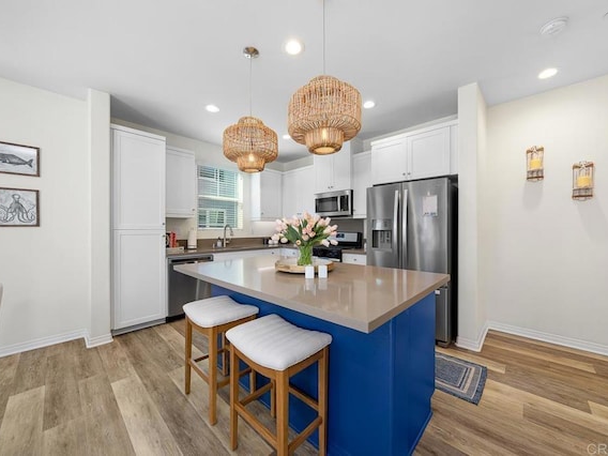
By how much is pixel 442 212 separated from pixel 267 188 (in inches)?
121

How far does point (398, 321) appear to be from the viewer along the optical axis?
4.09 ft

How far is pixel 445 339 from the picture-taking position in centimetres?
267

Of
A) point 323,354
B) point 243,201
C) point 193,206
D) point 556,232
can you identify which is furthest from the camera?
point 243,201

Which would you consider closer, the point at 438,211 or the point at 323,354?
the point at 323,354

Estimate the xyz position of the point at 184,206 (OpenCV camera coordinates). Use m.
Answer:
(-1.73, -0.32, 3.71)

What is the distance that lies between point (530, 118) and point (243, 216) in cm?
421

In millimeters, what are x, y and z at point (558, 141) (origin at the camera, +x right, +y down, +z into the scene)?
(2611, -889, 2775)

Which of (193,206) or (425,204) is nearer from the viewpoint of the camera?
(425,204)

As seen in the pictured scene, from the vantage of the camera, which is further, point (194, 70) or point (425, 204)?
point (425, 204)

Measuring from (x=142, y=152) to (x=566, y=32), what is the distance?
4.01 meters

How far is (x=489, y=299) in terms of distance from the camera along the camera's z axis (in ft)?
10.4

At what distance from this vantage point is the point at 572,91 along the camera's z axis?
2.69 meters

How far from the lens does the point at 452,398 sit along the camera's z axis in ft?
6.23

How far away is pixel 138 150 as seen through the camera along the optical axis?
9.88ft

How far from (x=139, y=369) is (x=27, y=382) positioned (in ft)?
2.60

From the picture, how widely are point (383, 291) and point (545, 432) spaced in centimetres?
139

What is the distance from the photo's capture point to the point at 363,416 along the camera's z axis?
4.18 ft

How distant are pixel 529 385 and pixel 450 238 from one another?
4.27 ft

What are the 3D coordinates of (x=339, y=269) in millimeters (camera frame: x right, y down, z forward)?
(279, 326, 2086)

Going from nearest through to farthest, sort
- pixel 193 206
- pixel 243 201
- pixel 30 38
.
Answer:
pixel 30 38, pixel 193 206, pixel 243 201

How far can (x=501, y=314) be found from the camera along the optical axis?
311cm

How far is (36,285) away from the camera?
101 inches
